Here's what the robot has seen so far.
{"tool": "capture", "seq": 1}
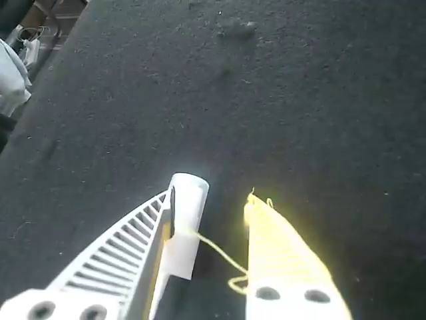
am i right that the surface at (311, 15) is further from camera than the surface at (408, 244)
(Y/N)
Y
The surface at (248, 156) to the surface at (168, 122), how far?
Looks like 40 millimeters.
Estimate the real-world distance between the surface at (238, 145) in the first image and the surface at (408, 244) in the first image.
roughly 58 millimeters
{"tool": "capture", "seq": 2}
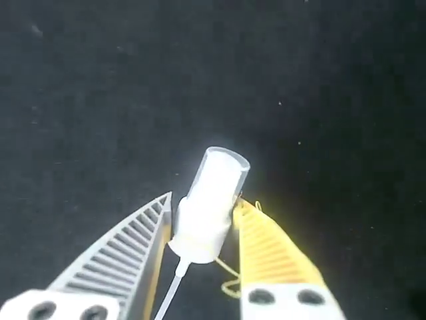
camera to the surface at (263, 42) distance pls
Its depth is about 126 millimeters.
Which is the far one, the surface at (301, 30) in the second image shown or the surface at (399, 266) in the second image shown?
The surface at (399, 266) in the second image shown.
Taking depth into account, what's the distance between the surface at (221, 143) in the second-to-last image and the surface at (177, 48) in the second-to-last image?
Around 54 millimeters.
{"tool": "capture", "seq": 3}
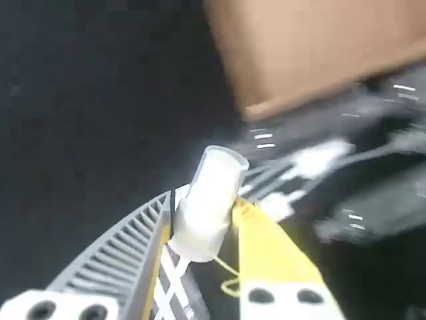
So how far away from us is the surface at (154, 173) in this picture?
Close to 292 millimeters.
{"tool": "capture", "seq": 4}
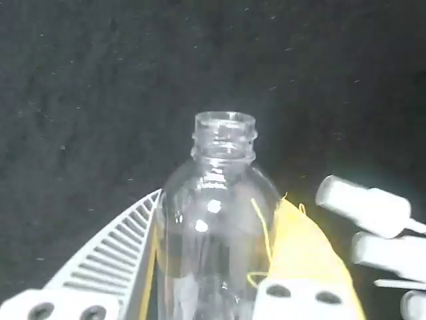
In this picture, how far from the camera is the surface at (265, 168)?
Somewhere near 177 millimeters.
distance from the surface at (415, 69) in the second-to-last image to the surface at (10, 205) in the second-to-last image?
I get 403 millimeters.
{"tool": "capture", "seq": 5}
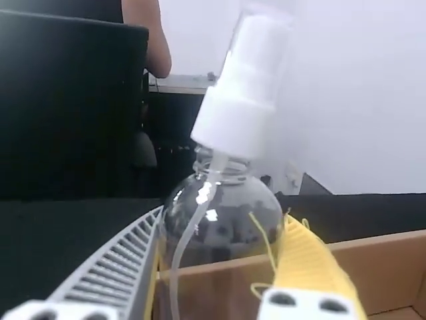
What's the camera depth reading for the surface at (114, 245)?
Roughly 97 millimeters.
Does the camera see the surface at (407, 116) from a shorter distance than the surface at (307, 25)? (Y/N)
Y
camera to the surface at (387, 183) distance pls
About 832 millimeters from the camera.
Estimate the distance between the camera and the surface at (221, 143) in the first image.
Roughly 114 millimeters from the viewpoint.
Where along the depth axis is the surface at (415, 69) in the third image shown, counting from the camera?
The camera is 255 millimeters from the surface at (415, 69) in the third image shown.
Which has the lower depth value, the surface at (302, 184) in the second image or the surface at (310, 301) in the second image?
The surface at (310, 301) in the second image sits closer.
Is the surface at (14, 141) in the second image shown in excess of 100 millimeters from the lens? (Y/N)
Y
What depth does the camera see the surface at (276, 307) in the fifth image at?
Roughly 71 millimeters.
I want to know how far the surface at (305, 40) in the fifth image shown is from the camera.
Approximately 1194 millimeters.
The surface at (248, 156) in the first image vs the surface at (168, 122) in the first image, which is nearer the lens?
The surface at (248, 156) in the first image.
